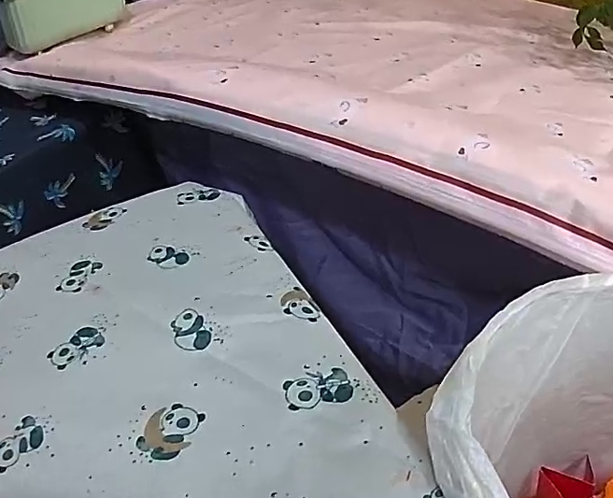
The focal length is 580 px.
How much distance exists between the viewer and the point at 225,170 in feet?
2.524

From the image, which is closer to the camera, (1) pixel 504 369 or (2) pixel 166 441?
(2) pixel 166 441

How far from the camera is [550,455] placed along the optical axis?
1.277 feet

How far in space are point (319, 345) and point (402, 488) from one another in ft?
0.327

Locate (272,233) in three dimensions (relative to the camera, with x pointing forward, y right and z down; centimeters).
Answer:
(78.4, -4.6, -2.2)

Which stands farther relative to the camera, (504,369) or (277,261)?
(277,261)

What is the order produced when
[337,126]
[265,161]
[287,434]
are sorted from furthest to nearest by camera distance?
[265,161] > [337,126] > [287,434]

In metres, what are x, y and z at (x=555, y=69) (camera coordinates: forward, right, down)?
(0.581, 0.267, -0.212)

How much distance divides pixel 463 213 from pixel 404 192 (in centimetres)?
4.9

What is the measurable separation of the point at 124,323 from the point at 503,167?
26.6 centimetres

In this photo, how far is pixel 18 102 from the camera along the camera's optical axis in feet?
2.740

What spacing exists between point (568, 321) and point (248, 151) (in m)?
0.492

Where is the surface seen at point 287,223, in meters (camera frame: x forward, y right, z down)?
(0.760, -0.025, -0.034)

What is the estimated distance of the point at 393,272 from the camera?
685 millimetres

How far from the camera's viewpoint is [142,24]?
0.843m

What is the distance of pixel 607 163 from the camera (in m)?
0.398

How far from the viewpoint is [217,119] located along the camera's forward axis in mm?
515

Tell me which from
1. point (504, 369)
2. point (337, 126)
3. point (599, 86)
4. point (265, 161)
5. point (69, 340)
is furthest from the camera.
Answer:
point (265, 161)

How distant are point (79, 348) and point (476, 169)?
0.282m

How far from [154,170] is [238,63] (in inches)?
12.31

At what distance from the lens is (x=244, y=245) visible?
0.393m

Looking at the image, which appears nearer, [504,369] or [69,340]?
[504,369]

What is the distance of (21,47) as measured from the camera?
775 mm
